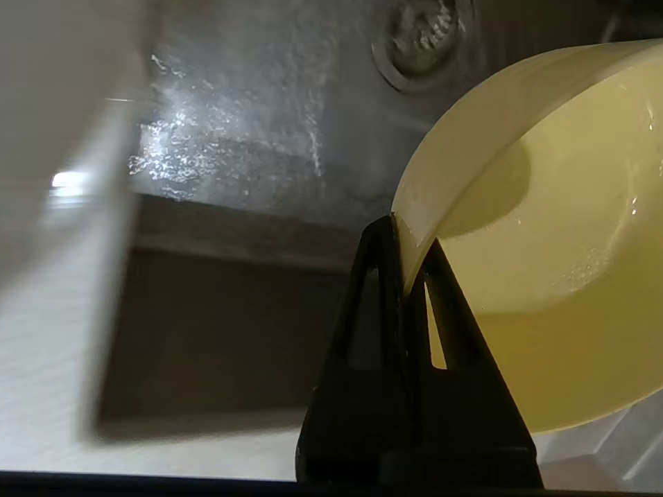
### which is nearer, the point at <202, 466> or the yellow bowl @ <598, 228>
the yellow bowl @ <598, 228>

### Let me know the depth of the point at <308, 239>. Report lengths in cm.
51.6 centimetres

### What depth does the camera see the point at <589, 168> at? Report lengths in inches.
6.3 inches

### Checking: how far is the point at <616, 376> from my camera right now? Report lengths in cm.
15.9 centimetres

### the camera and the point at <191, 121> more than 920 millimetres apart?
no

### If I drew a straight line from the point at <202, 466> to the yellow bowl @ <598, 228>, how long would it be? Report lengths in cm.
28.1 centimetres

